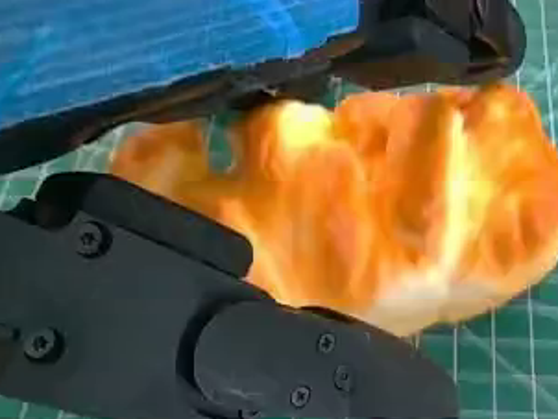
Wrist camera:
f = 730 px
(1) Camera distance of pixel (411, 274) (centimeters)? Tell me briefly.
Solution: In this image, the depth of pixel (411, 274) is roughly 15.1 centimetres.
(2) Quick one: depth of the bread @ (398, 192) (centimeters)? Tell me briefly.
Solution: The bread @ (398, 192) is at a depth of 15.4 centimetres.
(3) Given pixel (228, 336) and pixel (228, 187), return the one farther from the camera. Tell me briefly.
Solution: Comparing pixel (228, 187) and pixel (228, 336), the more distant object is pixel (228, 187).
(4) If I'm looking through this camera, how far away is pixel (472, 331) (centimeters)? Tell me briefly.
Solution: The distance between the lens and pixel (472, 331) is 17.6 centimetres.
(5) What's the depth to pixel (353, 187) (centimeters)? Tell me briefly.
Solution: The range from the camera to pixel (353, 187) is 15.4 centimetres.
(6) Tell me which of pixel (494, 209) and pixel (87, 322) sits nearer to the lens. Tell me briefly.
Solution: Of pixel (494, 209) and pixel (87, 322), the one in front from the camera's view is pixel (87, 322).
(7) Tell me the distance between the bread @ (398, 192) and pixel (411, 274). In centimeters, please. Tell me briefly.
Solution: Pixel (411, 274) lies at a distance from the bread @ (398, 192) of about 1.8 centimetres.
